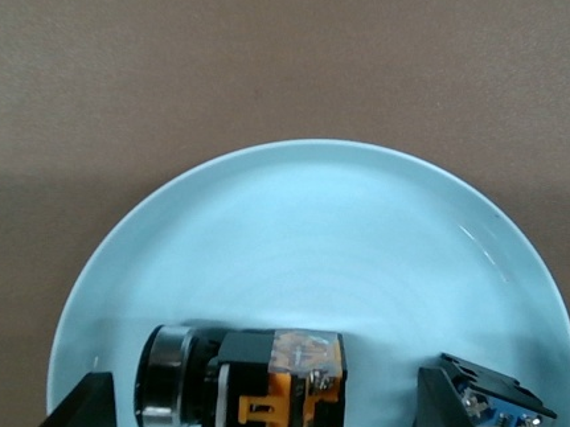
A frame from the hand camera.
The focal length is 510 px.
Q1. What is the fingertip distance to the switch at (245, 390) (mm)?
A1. 10 mm.

